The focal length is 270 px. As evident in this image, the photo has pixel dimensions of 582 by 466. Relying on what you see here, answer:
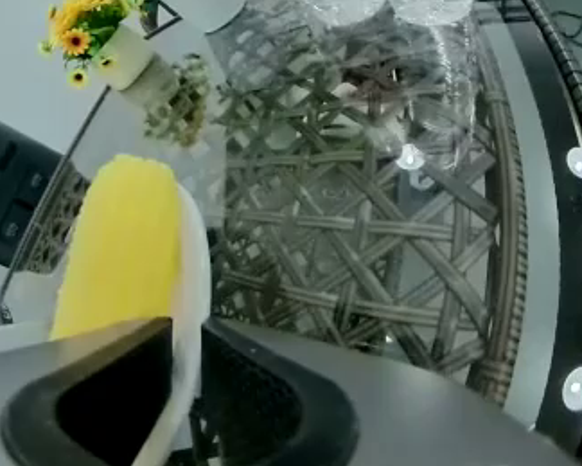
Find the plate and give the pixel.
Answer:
(189, 297)

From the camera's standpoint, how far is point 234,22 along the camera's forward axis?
0.958ft

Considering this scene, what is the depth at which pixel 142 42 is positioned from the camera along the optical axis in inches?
13.07

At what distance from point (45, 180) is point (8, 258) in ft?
1.252

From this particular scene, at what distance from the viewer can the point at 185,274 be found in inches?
4.27

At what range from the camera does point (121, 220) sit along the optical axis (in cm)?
10.6

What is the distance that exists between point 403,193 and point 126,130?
1.120 feet

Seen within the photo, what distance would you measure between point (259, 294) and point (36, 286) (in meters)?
0.333

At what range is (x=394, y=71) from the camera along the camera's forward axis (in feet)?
0.584

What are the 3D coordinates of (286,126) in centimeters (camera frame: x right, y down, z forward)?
(0.0, -8.0, 20.1)

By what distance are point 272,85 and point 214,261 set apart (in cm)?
16.1

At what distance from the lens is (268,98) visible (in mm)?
220

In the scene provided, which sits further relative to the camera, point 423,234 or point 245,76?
point 245,76

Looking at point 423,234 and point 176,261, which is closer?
point 176,261

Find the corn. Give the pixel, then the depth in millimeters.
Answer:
(117, 250), 104 millimeters

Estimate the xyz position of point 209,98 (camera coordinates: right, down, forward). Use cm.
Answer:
(-7.9, -14.2, 25.5)

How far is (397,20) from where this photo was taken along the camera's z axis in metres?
0.177

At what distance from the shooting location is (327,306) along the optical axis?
0.484ft

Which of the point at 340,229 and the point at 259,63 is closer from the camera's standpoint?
the point at 340,229
